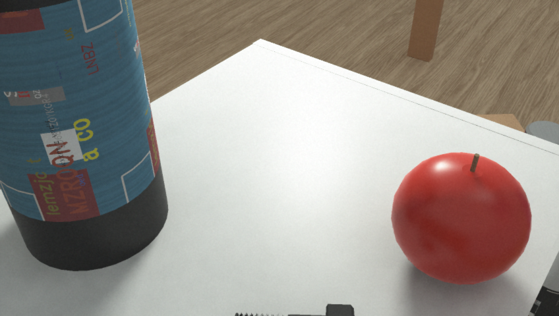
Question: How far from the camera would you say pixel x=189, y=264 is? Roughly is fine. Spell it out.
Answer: thirty-one centimetres

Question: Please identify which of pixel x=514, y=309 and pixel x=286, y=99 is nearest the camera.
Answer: pixel x=514, y=309

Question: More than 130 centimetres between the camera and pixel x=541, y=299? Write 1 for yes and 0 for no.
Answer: 0

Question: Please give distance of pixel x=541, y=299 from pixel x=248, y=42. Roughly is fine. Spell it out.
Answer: two hundred forty-three centimetres

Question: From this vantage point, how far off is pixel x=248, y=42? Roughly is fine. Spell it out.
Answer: two hundred eighty-seven centimetres

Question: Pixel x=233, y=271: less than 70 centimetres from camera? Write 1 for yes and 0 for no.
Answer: 1

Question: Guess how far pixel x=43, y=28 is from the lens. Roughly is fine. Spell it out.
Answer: twenty-two centimetres

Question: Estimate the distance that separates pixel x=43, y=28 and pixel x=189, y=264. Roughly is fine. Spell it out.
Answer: fifteen centimetres

